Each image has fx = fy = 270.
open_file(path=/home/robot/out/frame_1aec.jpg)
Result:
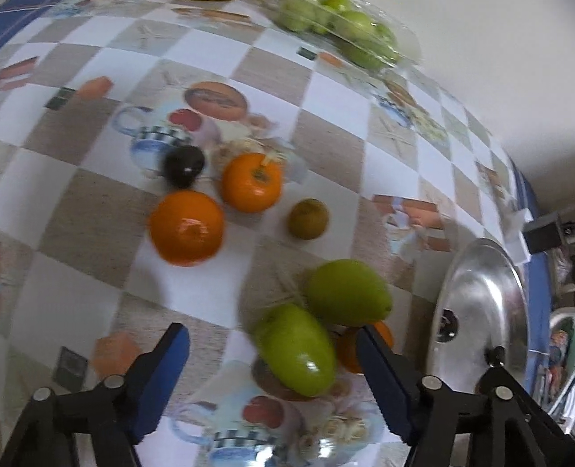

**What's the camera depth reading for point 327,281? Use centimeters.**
15

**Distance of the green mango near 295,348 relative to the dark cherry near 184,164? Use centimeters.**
12

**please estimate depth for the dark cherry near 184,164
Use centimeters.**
15

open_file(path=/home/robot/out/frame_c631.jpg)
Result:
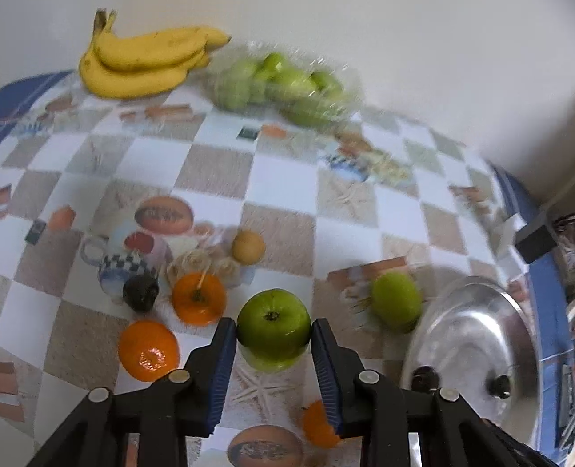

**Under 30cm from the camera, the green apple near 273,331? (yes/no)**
Yes.

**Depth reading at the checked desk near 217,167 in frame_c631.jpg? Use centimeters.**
26

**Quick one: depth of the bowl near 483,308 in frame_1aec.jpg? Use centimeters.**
24

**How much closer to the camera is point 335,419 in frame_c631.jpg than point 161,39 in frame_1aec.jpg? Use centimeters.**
13

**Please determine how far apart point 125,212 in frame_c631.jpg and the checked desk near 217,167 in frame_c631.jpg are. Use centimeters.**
10

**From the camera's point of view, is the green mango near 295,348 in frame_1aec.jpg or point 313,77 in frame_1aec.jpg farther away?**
point 313,77 in frame_1aec.jpg

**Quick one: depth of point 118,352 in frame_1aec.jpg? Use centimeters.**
12

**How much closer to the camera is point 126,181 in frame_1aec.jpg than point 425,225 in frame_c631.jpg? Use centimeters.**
14

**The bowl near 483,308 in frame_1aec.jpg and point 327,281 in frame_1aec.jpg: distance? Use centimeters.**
23

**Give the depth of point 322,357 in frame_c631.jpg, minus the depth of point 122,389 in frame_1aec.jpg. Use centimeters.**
4

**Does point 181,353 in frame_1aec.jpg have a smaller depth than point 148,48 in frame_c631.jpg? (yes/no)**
Yes.

